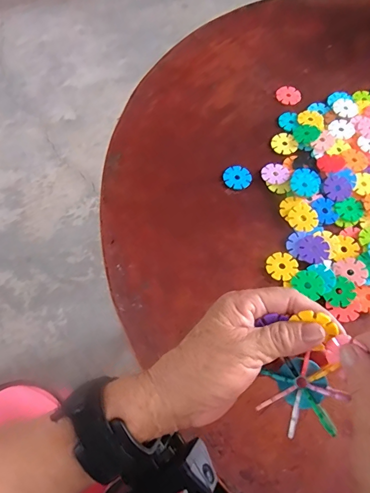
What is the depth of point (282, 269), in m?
0.383
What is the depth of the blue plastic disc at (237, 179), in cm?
44.3
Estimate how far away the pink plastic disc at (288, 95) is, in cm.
50.8
